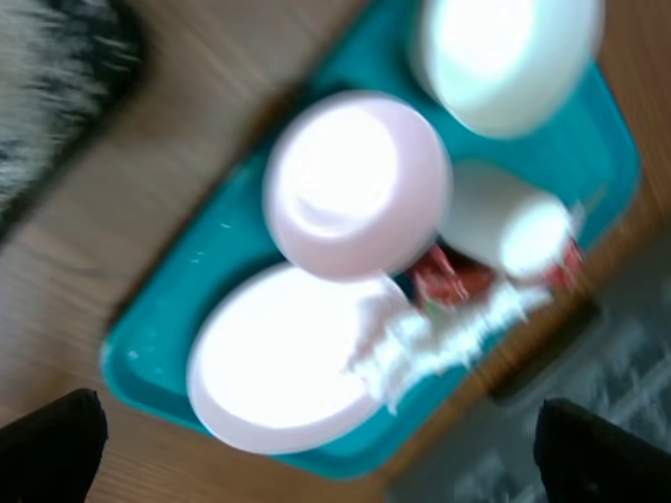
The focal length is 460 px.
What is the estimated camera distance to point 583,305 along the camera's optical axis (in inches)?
19.64

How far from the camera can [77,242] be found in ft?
0.902

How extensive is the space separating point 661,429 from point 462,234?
1.161 feet

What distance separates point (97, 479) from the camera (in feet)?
1.177

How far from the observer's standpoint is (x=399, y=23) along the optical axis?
285mm

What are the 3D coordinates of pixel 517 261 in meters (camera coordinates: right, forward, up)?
(0.119, 0.300, -0.007)

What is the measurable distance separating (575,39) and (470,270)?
0.168 meters

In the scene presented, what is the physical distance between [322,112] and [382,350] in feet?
0.726

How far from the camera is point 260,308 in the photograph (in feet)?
1.121

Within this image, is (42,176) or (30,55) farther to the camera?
(42,176)

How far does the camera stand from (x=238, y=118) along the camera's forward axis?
0.280 m

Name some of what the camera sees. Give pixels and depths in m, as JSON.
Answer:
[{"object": "plate", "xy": [278, 366], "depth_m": 0.374}]

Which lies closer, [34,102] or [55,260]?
[34,102]

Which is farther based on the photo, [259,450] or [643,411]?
[643,411]

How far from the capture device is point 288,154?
0.255m

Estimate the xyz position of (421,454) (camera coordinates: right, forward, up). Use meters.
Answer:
(0.095, 0.506, -0.226)

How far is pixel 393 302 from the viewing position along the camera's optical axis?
37.7 cm

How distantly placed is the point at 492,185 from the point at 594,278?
0.834 feet
